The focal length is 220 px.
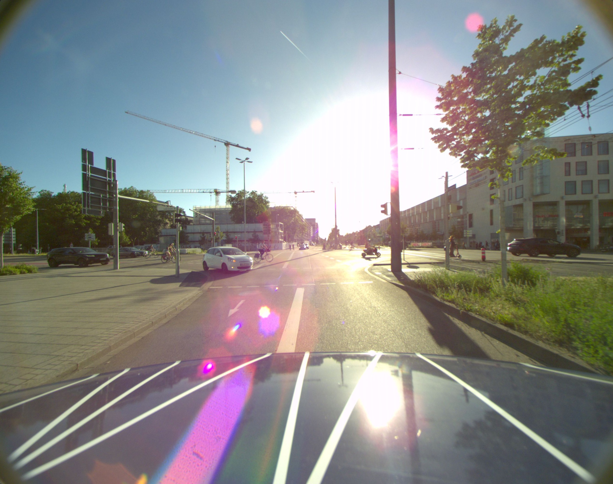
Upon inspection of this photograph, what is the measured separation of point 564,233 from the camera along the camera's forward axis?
40.1 meters

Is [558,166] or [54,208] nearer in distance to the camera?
[558,166]

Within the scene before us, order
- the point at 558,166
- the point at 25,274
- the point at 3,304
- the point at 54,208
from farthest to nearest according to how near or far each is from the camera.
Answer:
1. the point at 54,208
2. the point at 558,166
3. the point at 25,274
4. the point at 3,304

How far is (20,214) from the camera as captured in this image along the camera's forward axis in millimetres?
13138

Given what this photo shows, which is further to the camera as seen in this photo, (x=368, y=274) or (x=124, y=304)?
(x=368, y=274)

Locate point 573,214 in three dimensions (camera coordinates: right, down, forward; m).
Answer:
(52.79, -5.96, 42.71)

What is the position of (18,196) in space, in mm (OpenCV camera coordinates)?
(-17028, -2852, 12692)

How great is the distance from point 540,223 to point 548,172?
33.0 ft

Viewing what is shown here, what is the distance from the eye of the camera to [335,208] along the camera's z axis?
153 feet

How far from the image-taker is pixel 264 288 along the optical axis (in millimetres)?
8278

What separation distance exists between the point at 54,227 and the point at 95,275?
2974 inches

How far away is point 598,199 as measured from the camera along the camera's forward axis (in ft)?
129

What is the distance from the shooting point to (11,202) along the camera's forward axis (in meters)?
12.6

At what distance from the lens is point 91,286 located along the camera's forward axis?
9.13 m

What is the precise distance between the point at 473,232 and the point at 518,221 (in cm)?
892

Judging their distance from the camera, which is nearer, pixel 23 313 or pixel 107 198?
pixel 23 313

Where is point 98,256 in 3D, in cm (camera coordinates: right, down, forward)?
(-1798, 103, 1851)

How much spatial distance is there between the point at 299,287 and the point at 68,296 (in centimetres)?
780

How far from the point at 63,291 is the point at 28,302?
5.68ft

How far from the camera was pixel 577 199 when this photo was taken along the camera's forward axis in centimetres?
3975

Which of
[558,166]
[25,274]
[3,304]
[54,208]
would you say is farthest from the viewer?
[54,208]

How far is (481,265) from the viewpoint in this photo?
12943 millimetres

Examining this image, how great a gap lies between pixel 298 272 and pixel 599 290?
33.8 ft
